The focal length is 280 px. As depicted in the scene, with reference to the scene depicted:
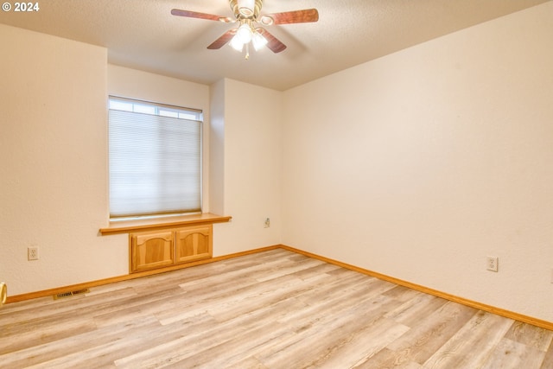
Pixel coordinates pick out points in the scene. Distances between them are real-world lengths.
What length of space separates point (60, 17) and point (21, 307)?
2487mm

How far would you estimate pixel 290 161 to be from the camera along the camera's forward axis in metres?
4.36

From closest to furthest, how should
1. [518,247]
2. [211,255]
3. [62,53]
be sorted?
[518,247] < [62,53] < [211,255]

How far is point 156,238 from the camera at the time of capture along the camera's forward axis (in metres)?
3.32

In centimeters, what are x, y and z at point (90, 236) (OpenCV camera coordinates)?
(-193, 54, 295)

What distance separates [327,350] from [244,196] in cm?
255

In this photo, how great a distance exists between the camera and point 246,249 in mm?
4168

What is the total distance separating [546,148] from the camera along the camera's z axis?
2.14 meters

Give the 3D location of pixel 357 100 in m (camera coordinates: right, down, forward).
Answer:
(0.96, -1.00, 3.39)

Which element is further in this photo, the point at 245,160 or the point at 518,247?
the point at 245,160

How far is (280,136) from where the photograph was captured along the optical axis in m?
4.52

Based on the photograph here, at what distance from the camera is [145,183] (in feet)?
12.0

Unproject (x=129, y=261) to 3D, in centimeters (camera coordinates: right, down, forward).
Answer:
(-163, 85, 316)

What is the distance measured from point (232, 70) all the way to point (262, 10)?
138 centimetres

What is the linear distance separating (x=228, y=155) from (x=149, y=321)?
7.45 ft

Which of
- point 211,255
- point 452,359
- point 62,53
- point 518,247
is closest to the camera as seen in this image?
point 452,359

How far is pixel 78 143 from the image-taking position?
287cm

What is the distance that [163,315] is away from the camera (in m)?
2.35

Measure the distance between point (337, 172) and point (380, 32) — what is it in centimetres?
164

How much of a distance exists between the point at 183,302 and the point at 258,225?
1.86 m

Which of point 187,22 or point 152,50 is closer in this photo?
point 187,22

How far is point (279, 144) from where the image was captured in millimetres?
4508

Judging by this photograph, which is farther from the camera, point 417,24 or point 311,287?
point 311,287
